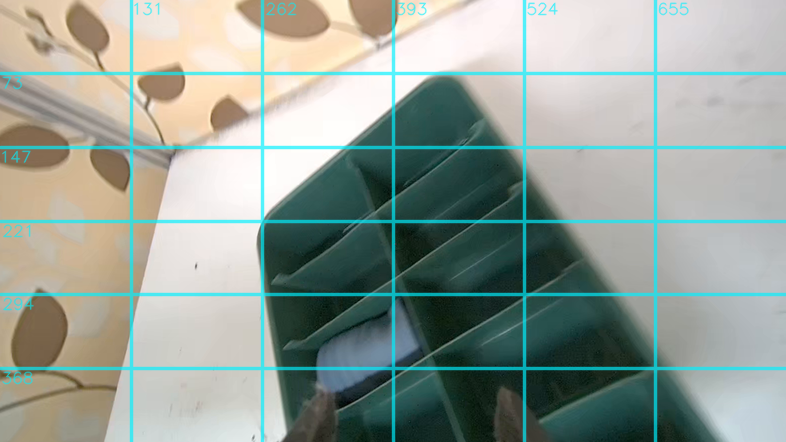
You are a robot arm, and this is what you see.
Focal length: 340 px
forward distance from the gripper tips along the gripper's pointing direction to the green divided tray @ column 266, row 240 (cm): 23
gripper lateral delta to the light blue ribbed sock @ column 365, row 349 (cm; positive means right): -4
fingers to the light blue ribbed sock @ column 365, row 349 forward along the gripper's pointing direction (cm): 14
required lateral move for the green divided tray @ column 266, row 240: left
